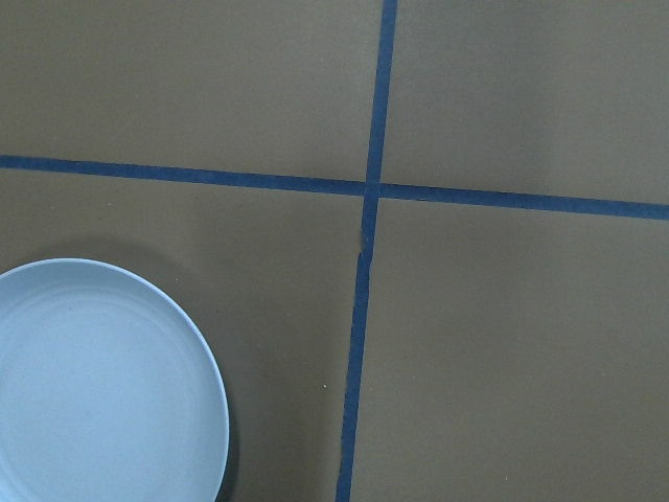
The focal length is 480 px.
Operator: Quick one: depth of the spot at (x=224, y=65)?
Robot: 14.0 inches
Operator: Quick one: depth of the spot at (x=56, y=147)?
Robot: 14.5 inches
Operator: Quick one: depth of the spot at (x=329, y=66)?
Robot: 13.7 inches
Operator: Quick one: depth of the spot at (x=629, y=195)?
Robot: 12.9 inches
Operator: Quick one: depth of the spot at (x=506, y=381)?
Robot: 13.1 inches
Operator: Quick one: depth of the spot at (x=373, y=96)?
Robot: 13.5 inches
